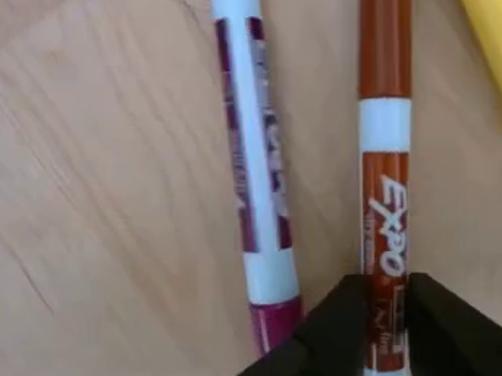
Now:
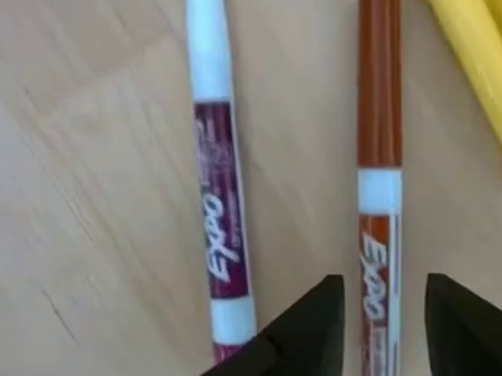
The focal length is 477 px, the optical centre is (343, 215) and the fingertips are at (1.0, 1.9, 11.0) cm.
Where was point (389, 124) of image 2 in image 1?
[395, 46]
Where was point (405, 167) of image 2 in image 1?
[415, 99]
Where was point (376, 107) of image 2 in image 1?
[384, 26]
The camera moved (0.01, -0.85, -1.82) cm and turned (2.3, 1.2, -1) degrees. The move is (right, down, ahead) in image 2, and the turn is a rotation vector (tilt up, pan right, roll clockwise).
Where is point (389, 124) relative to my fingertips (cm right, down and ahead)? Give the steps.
Same point in image 1: (395, 46)
Lens distortion: small
Corrected for the turn = (395, 46) rotated by (-2.3, -1.2, 1) degrees = (387, 68)
Parallax in y = 68 - 124 = -56 px
Pixels from centre = 68 - 215 = -147 px
Depth = (focal length · move down - pixels from centre · move ahead) / parallax = (477 · (-0.85) - (-147) · (-1.82)) / (-56) = (-405.45 - 267.54) / (-56) = -672.99 / (-56) = 12.0 cm
Right of the camera = (x - centre x) · depth / focal length = (389 - 343) · 12.0 / 477 = 1.2 cm
Down from the camera = (y - centre y) · depth / focal length = (124 - 215) · 12.0 / 477 = -2.3 cm
Offset = (right, down, depth) - fingertips = (1.2, -2.3, 12.0) - (1.0, 1.9, 11.0) = (0.2, -4.2, 1.0) cm
Between the fingers? no
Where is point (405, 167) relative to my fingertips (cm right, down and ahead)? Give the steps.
Same point in image 1: (415, 99)
Lens distortion: small
Corrected for the turn = (415, 99) rotated by (-2.3, -1.2, 1) degrees = (406, 121)
Parallax in y = 121 - 167 = -46 px
Pixels from centre = 121 - 215 = -94 px
Depth = (focal length · move down - pixels from centre · move ahead) / parallax = (477 · (-0.85) - (-94) · (-1.82)) / (-46) = (-405.45 - 171.08) / (-46) = -576.53 / (-46) = 12.5 cm
Right of the camera = (x - centre x) · depth / focal length = (405 - 343) · 12.5 / 477 = 1.6 cm
Down from the camera = (y - centre y) · depth / focal length = (167 - 215) · 12.5 / 477 = -1.3 cm
Offset = (right, down, depth) - fingertips = (1.6, -1.3, 12.5) - (1.0, 1.9, 11.0) = (0.6, -3.2, 1.5) cm
Between the fingers? no
